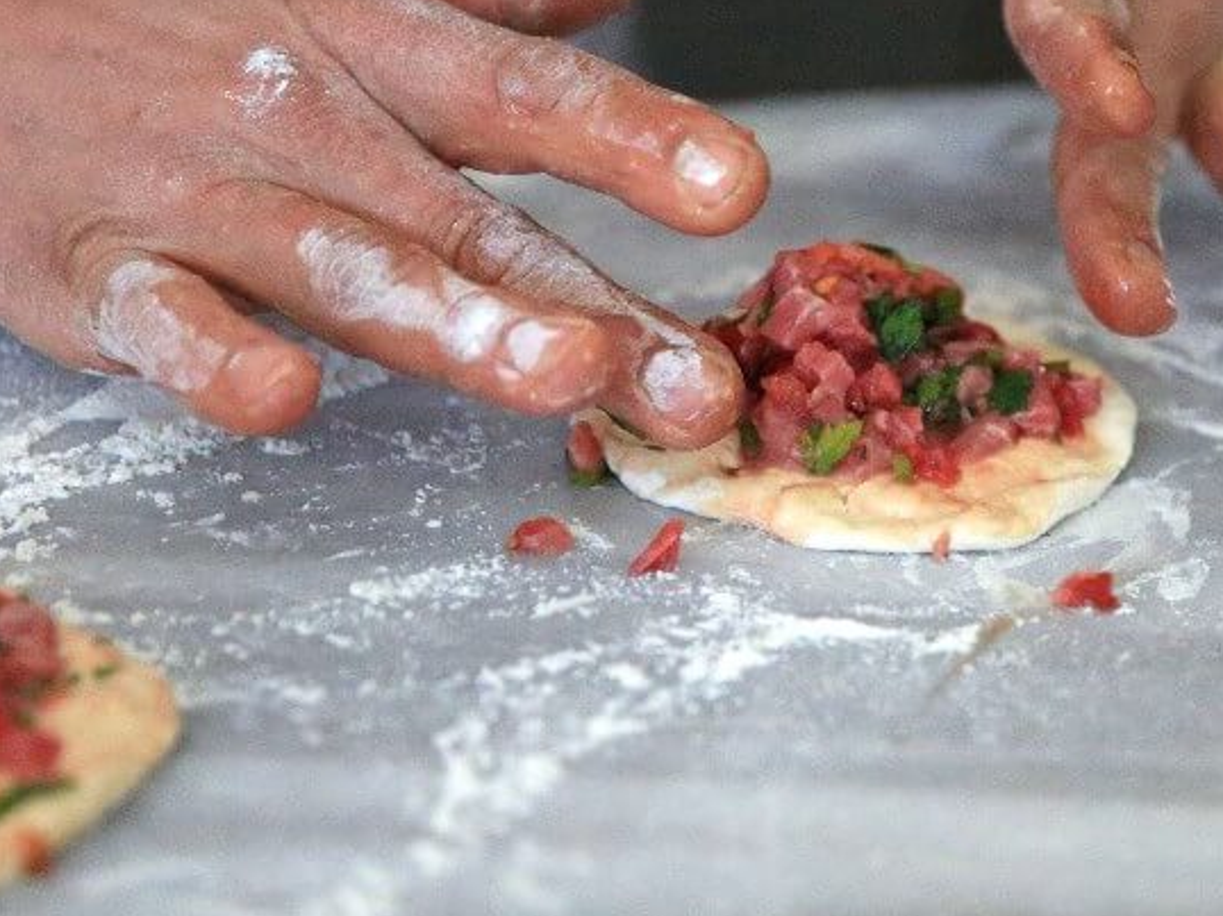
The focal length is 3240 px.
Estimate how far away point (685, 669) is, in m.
0.562
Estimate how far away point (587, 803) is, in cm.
52.9
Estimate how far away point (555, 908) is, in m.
0.509
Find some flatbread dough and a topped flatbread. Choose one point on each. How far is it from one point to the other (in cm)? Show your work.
Flatbread dough: at (885, 501), depth ≈ 60.4 cm
Topped flatbread: at (885, 414), depth ≈ 61.3 cm
Difference in the image plane ≈ 1.6 cm
Depth difference = 61.3 − 60.4 = 0.9 cm
Total distance = √(difference in the image plane² + depth difference²) = √(1.6² + 0.9²) = 1.8 cm
